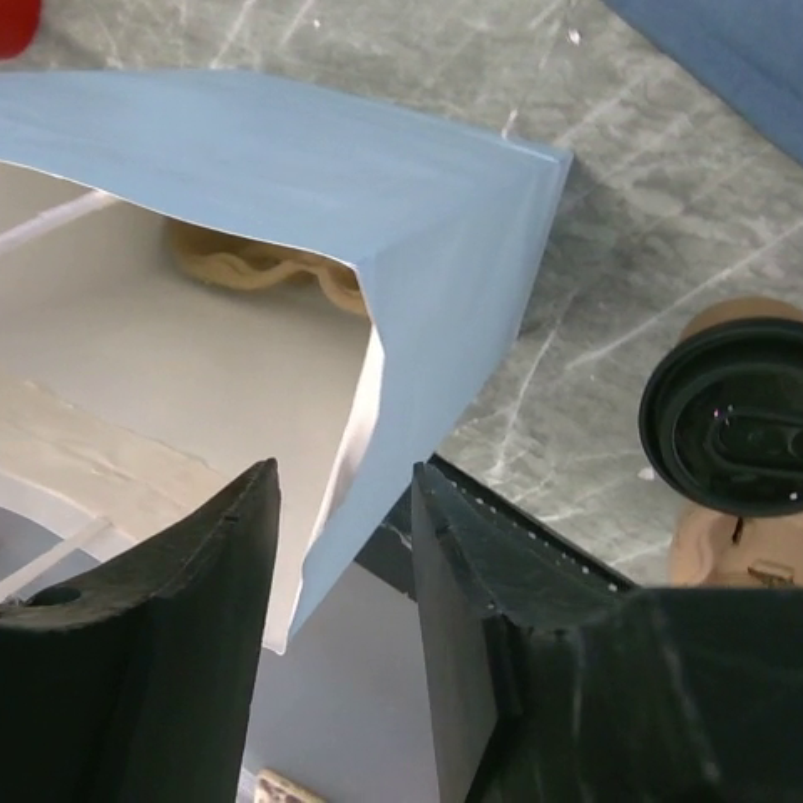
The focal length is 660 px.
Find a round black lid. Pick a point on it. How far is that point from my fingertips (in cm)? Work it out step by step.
Where the fingertips would meet: at (342, 479), depth ≈ 14.9 cm
Round black lid: at (763, 419), depth ≈ 25.5 cm
Ahead = object depth - fingertip depth = 25.5 - 14.9 = 10.6 cm
Right of the fingertips ≈ 16.1 cm
Down from the fingertips ≈ -1.0 cm
Distance = √(ahead² + right² + down²) = √(10.6² + 16.1² + (-1.0)²) = 19.3 cm
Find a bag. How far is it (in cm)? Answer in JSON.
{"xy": [24, 330], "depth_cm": 29.8}
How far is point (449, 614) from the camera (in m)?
0.081
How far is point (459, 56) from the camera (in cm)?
34.5
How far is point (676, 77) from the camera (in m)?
0.309
